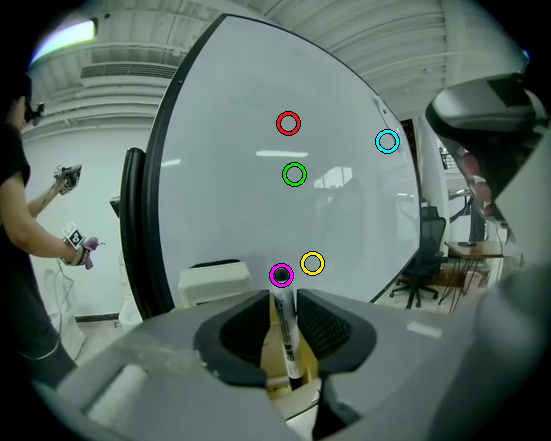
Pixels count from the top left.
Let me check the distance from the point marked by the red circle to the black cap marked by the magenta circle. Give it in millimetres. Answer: Approximately 202 mm
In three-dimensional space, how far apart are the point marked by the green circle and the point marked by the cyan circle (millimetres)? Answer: Approximately 458 mm
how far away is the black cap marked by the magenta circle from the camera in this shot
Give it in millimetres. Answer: Approximately 101 mm
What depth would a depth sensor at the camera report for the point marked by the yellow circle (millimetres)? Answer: Approximately 185 mm
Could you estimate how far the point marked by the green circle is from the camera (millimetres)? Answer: Approximately 169 mm
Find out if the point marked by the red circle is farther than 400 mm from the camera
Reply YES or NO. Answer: NO
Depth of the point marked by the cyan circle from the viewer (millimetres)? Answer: Approximately 334 mm
